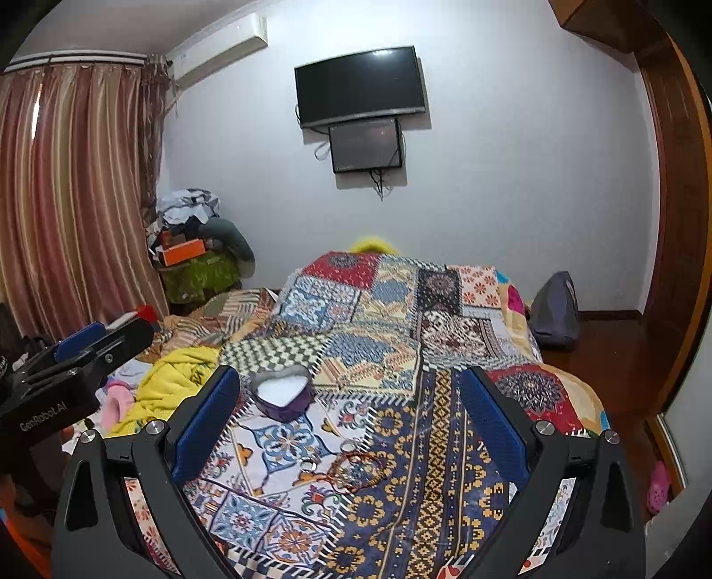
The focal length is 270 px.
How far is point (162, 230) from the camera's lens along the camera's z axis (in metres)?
1.58

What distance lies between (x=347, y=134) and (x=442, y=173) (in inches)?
22.33

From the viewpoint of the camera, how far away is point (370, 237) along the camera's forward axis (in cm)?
163.8

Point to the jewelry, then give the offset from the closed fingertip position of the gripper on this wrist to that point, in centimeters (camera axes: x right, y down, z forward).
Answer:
(351,466), offset (0.4, 17.8, 16.8)

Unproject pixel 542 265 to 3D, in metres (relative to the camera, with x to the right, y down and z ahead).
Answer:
(1.198, -0.181, 1.369)

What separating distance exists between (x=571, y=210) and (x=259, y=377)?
1.78 metres

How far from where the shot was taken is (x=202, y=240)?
1.54 metres

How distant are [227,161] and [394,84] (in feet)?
4.07

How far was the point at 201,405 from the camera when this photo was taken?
0.265 feet

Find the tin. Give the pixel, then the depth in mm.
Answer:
(282, 392), 399 mm

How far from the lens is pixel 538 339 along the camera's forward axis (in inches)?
47.25

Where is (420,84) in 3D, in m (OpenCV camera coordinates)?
(0.395, -1.128, 1.118)

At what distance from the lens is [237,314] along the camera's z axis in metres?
1.20

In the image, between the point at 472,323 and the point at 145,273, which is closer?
the point at 472,323

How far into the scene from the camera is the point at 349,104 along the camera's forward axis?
1268mm

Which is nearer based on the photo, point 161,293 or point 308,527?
point 308,527

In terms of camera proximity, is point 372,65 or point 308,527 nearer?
point 308,527

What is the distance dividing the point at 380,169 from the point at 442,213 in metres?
0.43

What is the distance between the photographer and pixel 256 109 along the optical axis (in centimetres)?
147.1
